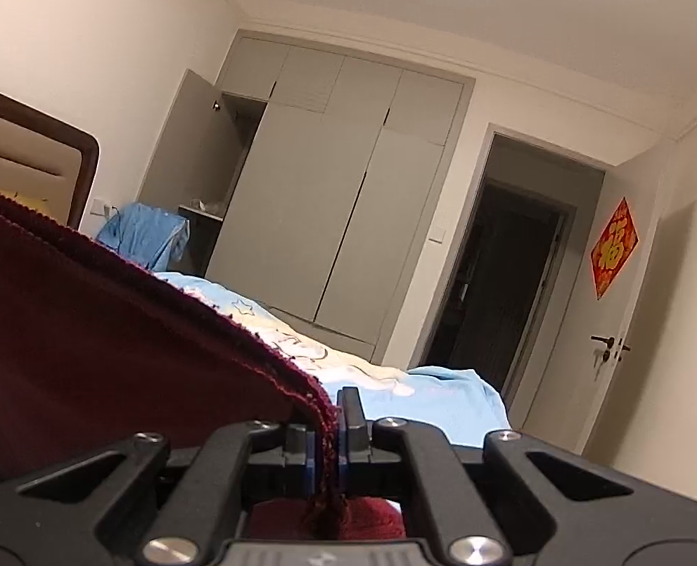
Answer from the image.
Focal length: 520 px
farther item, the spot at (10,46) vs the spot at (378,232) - The spot at (378,232)
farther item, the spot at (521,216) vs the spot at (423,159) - The spot at (521,216)
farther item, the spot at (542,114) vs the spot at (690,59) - The spot at (542,114)
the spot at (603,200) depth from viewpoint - 2.9 m
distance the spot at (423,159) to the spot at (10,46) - 2.4 m
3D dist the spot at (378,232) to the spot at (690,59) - 2.2 m
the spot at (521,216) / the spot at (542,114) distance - 1.6 m
